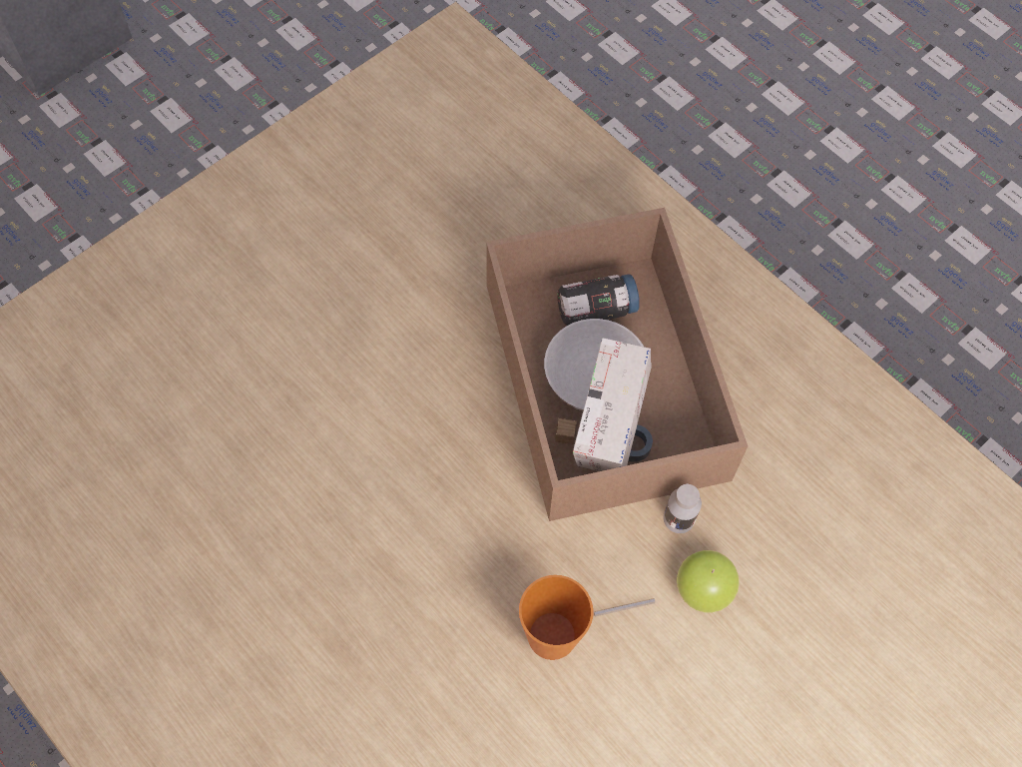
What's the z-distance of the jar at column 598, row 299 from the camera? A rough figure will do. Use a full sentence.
The jar at column 598, row 299 lies at roughly 1.8 meters from the camera.
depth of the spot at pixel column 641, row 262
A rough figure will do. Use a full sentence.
By my estimate, the spot at pixel column 641, row 262 is 1.9 meters from the camera.
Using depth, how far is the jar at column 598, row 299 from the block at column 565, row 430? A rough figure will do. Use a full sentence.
distance from the jar at column 598, row 299 to the block at column 565, row 430 is roughly 0.2 meters
